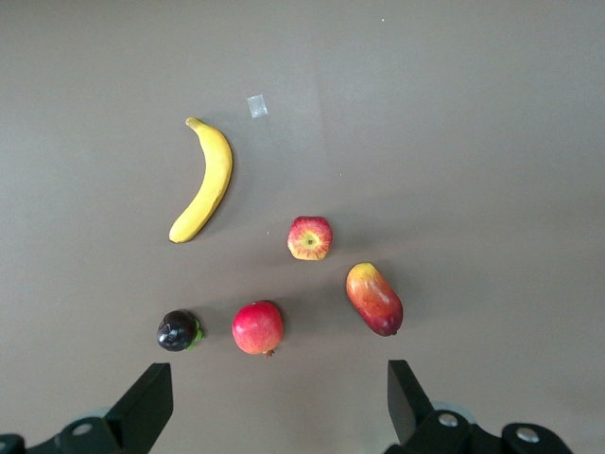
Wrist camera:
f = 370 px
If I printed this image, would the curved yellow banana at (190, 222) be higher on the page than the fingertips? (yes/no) Yes.
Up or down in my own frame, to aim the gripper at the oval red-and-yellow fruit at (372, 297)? In gripper coordinates, pointing straight at the oval red-and-yellow fruit at (372, 297) requires the gripper to move down.
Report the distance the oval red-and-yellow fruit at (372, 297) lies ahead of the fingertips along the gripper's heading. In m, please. 0.372 m or so.
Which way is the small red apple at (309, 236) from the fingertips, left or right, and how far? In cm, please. Just about 1.5 cm right.
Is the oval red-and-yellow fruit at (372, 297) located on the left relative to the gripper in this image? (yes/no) no
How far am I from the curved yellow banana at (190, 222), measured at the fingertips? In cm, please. Around 41.7 cm to the curved yellow banana at (190, 222).
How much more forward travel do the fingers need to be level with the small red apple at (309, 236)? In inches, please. About 14.0 in.
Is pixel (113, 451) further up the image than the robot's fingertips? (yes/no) No.
